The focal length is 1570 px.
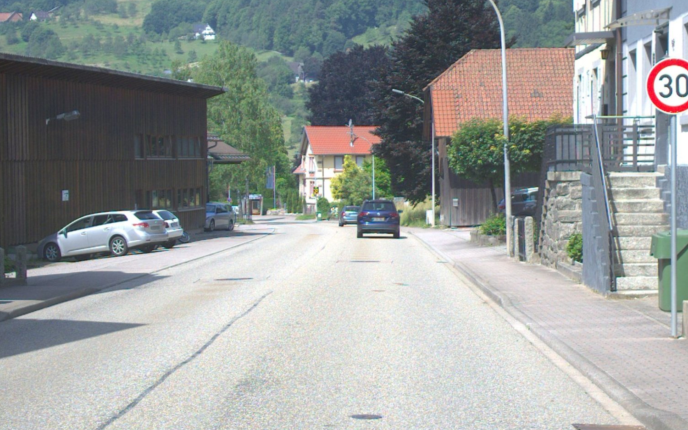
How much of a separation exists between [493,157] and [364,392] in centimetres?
3619

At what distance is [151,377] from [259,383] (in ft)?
3.04

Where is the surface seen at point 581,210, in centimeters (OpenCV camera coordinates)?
(474, -9, 3131)

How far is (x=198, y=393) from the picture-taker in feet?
40.7

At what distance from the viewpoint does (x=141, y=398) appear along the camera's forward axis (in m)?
12.0

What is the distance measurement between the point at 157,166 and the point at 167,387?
56269 mm

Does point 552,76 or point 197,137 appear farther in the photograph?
point 552,76

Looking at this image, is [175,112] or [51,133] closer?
[51,133]

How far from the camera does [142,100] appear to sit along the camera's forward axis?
66527 millimetres

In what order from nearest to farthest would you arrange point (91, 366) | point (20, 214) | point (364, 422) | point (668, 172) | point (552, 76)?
point (364, 422) < point (91, 366) < point (668, 172) < point (20, 214) < point (552, 76)

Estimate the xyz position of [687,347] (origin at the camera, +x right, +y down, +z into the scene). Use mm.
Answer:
(3514, 1348, 16038)

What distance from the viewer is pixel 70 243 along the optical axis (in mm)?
53209

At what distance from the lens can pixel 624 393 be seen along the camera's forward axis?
1259 cm

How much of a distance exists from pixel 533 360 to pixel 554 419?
427cm

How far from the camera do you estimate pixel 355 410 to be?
37.9ft

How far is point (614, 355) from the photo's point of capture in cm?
1534

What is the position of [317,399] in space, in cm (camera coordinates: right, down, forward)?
(-21, 142, 1219)

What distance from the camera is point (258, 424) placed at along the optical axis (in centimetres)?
1080

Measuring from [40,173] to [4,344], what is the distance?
39444 mm

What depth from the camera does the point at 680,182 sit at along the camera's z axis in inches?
987

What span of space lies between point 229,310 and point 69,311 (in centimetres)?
289

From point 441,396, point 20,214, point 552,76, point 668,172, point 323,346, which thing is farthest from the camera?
point 552,76
